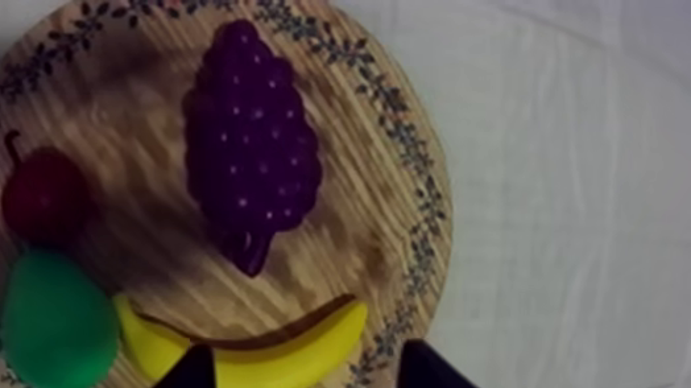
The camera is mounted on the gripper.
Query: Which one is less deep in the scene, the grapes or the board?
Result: the grapes
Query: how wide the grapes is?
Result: 7.4 centimetres
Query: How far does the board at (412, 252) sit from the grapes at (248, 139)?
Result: 14.1 centimetres
